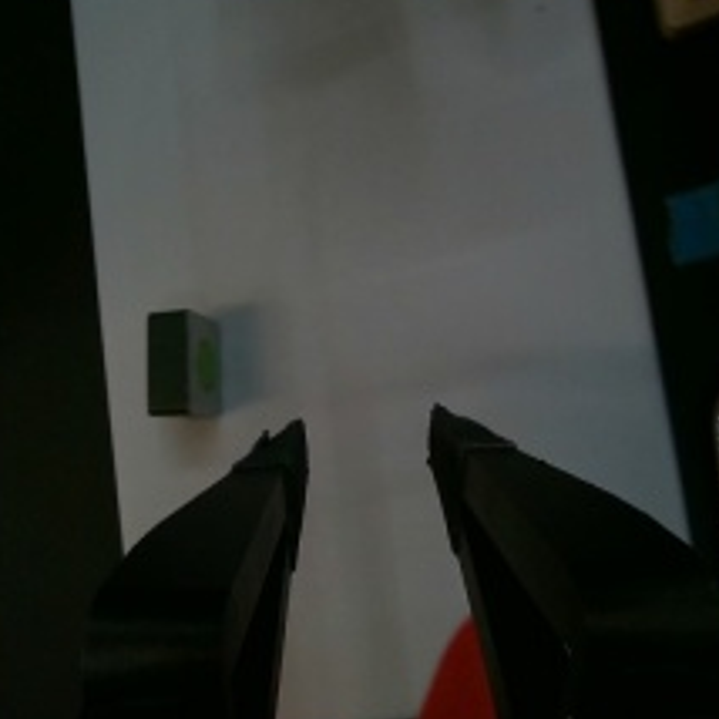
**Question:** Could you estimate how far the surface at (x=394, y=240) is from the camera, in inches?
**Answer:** 10.3 inches

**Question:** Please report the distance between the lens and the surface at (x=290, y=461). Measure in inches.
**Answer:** 4.8 inches

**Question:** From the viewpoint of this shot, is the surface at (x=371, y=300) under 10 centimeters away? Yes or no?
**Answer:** no

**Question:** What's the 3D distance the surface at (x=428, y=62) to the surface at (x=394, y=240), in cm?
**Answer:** 6.9 centimeters

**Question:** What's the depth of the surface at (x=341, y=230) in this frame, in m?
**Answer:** 0.266 meters

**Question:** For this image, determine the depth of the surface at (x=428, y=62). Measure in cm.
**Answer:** 26.6 centimeters

